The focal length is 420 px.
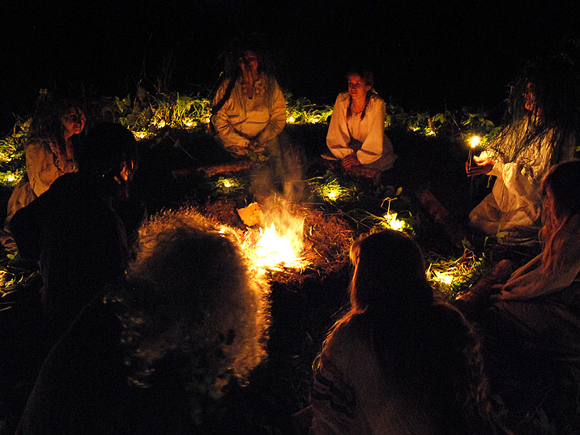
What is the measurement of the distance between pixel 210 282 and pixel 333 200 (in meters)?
3.62

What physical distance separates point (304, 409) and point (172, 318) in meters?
1.35

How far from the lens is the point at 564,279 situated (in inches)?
115

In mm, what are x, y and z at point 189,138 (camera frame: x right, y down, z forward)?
(-1671, -1327, 7084)

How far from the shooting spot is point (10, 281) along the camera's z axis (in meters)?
4.25

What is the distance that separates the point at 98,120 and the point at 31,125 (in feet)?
3.23

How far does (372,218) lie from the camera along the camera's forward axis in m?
4.91

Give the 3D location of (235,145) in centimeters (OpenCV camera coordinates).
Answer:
(-86, -114, 667)

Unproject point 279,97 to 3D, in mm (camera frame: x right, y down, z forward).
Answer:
(-176, -1948, 6853)

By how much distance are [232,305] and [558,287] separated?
2407 mm

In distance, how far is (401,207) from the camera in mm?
5156

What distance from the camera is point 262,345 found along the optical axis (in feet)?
6.93

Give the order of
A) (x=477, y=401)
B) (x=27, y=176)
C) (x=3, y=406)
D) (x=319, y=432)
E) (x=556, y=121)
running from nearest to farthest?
(x=477, y=401) < (x=319, y=432) < (x=3, y=406) < (x=556, y=121) < (x=27, y=176)

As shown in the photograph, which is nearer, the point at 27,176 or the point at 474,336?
the point at 474,336

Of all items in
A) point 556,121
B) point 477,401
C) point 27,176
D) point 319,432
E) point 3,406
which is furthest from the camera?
point 27,176

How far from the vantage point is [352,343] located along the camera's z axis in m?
2.00

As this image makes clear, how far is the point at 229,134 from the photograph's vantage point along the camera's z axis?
6784 mm

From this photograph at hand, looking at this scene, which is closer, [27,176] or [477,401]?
[477,401]

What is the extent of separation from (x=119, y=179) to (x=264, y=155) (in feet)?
11.3

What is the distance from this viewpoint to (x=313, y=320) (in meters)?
3.72

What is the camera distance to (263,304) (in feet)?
6.94

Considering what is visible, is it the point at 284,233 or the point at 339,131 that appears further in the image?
the point at 339,131

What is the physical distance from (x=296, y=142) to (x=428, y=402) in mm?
5719
